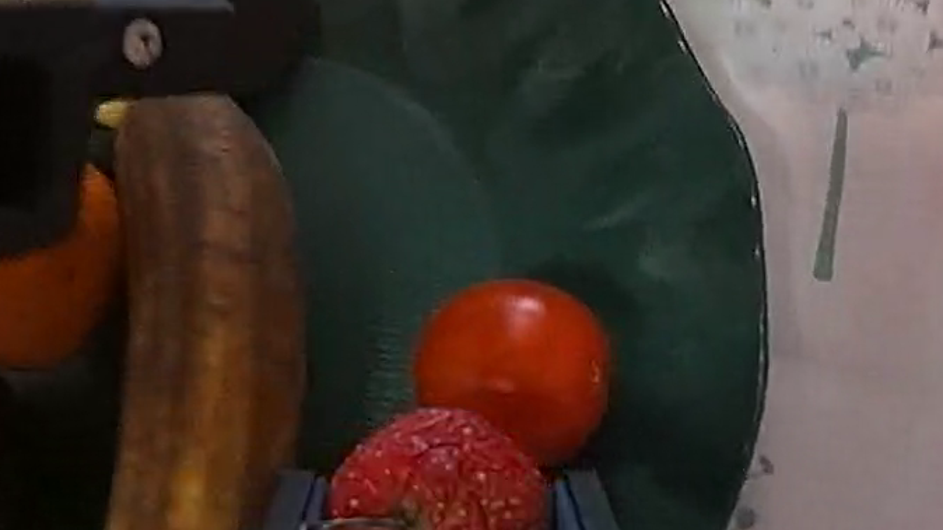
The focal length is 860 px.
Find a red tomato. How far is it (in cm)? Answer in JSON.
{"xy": [516, 355], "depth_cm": 14.3}
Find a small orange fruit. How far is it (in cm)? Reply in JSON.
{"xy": [27, 311], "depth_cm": 15.3}
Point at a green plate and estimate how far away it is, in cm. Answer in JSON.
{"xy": [501, 102], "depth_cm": 18.7}
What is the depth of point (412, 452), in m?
0.11
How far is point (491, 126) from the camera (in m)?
0.19
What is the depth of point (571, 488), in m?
0.11
